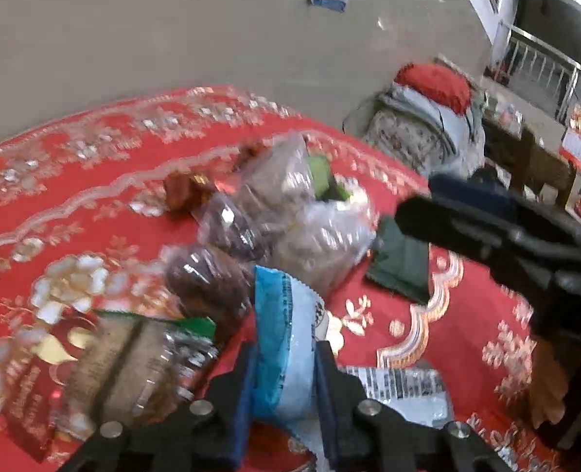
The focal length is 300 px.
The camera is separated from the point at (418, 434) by 6.2 cm.
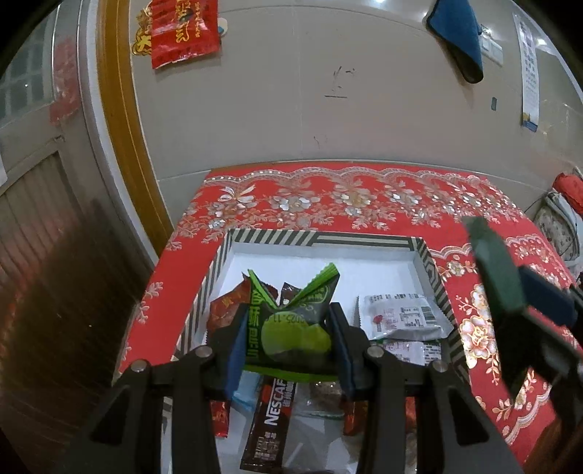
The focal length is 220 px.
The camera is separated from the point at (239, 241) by 25.2 cm.
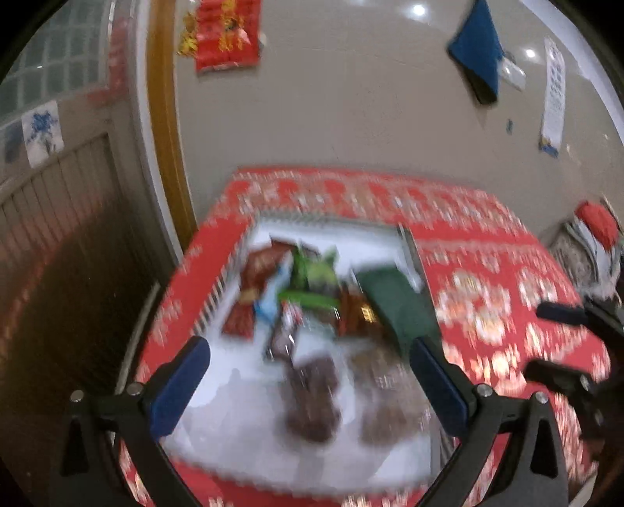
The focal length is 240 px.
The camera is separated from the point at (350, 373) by 20.4 cm.
